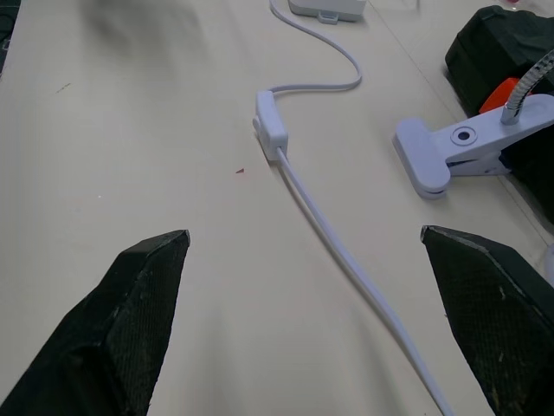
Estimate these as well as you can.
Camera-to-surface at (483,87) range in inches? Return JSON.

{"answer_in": 12.7}

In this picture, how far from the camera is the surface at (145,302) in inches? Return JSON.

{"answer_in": 2.8}

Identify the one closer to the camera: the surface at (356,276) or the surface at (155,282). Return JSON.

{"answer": "surface at (155,282)"}

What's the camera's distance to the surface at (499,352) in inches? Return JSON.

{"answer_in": 2.7}

